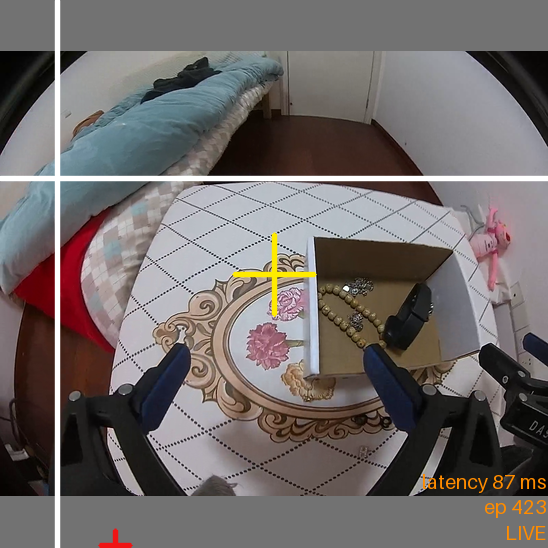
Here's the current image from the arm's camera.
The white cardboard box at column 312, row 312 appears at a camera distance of 0.15 metres.
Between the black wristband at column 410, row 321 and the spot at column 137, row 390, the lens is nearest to the spot at column 137, row 390.
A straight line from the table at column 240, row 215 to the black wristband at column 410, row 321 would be 0.26 metres long.
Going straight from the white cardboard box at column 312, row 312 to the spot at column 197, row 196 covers 0.29 metres.
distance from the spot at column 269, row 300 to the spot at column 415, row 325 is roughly 0.16 metres
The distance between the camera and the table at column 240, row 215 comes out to 0.30 metres.
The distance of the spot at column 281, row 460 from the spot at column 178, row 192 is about 0.45 metres.
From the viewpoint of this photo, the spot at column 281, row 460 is 0.15 metres away.
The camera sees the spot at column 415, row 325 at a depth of 0.16 metres.
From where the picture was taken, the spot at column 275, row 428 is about 0.17 metres away.
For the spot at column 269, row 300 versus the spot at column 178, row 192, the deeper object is the spot at column 178, row 192.
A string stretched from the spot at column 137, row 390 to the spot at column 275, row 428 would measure 0.15 metres.
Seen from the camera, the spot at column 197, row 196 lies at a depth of 0.33 metres.
